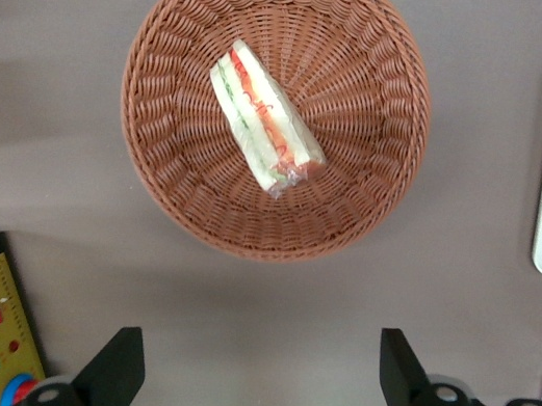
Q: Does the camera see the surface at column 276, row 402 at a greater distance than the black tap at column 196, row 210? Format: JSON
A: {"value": null}
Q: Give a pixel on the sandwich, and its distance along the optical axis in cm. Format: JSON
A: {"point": [264, 120], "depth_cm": 33.9}
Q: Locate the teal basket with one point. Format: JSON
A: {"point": null}
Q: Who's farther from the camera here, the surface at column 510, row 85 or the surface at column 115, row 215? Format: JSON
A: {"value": "surface at column 115, row 215"}
